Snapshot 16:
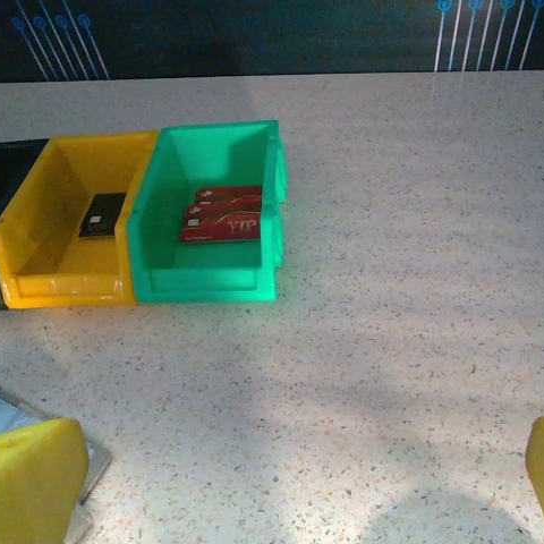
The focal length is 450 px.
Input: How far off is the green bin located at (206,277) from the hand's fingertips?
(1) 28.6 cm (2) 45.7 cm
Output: (1) 28.6 cm
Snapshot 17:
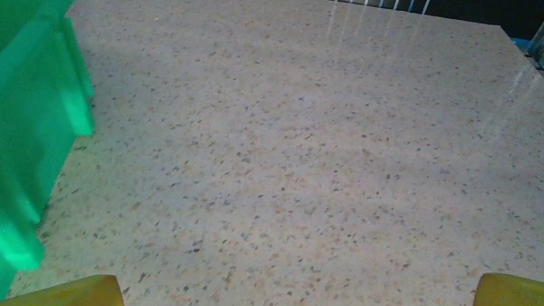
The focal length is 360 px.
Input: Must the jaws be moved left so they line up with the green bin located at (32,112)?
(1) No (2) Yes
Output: (2) Yes
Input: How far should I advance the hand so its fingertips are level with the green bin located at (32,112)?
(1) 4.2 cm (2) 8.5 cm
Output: (2) 8.5 cm
